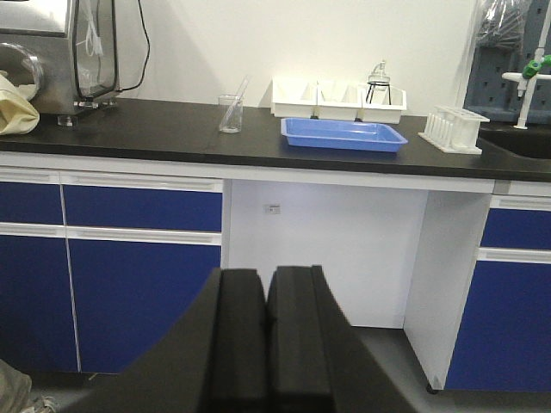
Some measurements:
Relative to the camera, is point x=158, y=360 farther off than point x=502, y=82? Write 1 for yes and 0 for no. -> 0
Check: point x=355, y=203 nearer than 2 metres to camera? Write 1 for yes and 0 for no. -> 1
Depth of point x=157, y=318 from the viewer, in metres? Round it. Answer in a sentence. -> The camera is separated from point x=157, y=318 by 1.15 metres.
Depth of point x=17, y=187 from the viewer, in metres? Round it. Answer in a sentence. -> The distance from the camera to point x=17, y=187 is 1.03 metres.
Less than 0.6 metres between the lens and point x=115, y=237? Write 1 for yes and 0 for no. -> 0
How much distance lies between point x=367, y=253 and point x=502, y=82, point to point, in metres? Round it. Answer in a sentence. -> The segment joining point x=367, y=253 and point x=502, y=82 has a length of 0.84 metres.
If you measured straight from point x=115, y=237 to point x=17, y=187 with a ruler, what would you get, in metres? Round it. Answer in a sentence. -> The segment joining point x=115, y=237 and point x=17, y=187 has a length of 0.26 metres.
